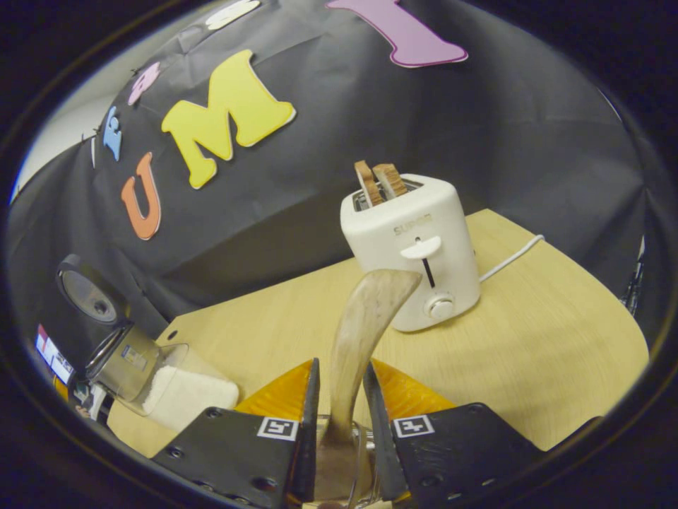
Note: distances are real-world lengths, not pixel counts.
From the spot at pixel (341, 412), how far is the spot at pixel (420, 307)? Approximately 180 millimetres.
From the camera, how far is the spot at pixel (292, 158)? Around 413 millimetres.
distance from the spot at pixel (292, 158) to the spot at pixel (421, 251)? I'd say 336 millimetres.
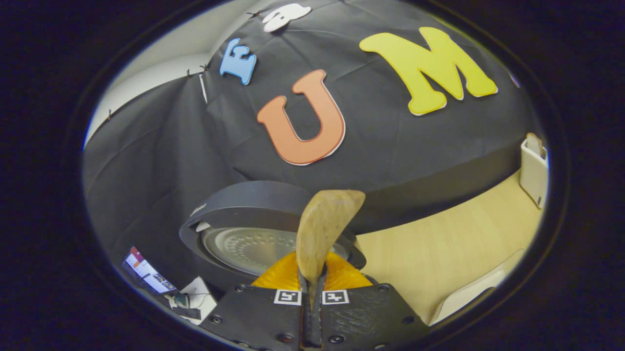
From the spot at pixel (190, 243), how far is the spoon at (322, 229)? Approximately 193 millimetres.
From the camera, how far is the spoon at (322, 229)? Around 93 millimetres.
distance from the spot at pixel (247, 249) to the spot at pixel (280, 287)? I'd say 159 millimetres.
